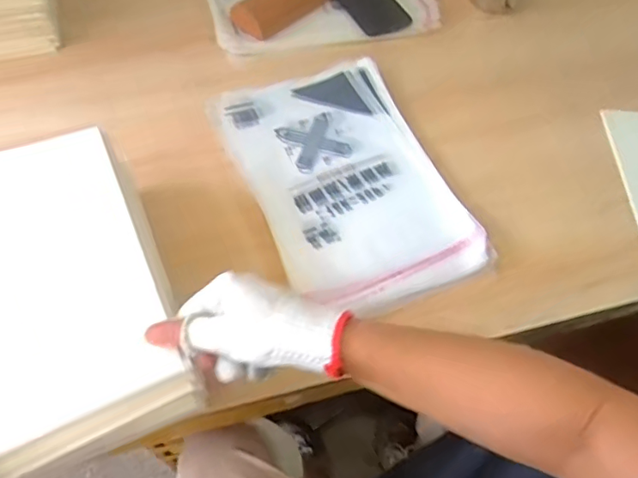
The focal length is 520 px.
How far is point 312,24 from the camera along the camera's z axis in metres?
0.73

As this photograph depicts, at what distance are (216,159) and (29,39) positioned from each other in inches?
12.16

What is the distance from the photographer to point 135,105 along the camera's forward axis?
703 millimetres

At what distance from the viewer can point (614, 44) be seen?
4.459 feet

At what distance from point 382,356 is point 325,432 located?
0.72 m

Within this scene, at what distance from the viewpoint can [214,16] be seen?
73.6 centimetres

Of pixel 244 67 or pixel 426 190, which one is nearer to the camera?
pixel 426 190

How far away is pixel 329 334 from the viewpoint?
355mm

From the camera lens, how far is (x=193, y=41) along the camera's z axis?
717 millimetres

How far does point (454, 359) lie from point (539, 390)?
0.06 metres

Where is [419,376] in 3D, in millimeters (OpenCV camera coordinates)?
(69, 95, 360)

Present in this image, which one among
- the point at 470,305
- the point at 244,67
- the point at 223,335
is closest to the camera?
the point at 223,335

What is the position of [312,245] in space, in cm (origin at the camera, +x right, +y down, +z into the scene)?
(-0.6, 0.7, 55.3)

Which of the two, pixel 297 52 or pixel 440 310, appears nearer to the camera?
pixel 440 310

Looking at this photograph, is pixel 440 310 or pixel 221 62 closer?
pixel 440 310

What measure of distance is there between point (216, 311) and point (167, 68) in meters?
0.45

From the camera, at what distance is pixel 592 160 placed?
25.15 inches

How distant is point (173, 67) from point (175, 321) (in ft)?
1.46

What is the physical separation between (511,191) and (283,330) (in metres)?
0.43

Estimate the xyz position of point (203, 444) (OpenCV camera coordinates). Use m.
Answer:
(-0.118, 0.210, 0.535)

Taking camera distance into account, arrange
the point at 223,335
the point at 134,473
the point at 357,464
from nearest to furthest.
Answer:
the point at 223,335, the point at 357,464, the point at 134,473

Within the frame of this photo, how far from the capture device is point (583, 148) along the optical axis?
2.166 feet

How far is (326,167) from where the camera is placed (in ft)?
2.00
